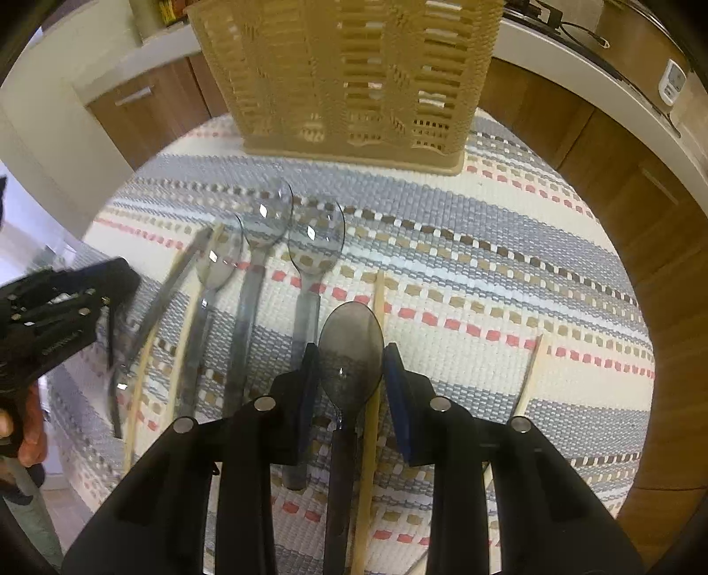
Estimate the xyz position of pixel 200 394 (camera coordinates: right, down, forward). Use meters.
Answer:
(-0.090, 0.063, 0.133)

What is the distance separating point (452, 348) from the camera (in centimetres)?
13.7

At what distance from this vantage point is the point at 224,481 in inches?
1.84

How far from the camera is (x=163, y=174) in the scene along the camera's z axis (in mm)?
210

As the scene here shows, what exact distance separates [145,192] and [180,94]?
0.294m

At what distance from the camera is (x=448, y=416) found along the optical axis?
0.236ft

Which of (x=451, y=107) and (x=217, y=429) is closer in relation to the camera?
(x=217, y=429)

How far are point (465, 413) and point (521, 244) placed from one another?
0.441 feet

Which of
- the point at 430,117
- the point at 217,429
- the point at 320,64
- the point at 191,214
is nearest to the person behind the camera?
the point at 217,429

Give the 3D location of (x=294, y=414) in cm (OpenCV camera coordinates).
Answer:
(-1.8, 3.9, 7.6)

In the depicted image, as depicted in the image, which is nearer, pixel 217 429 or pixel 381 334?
pixel 217 429

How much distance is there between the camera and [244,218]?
0.177 m

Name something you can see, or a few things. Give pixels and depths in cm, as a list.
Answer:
- smoky spoon [352, 354]: 12.7 cm
- basket [350, 75]: 12.2 cm

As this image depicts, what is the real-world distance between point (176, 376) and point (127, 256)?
0.125m

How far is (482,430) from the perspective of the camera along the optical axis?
2.72 inches

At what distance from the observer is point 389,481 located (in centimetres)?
11.3

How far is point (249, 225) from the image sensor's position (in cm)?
17.4

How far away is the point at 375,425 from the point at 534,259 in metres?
0.143
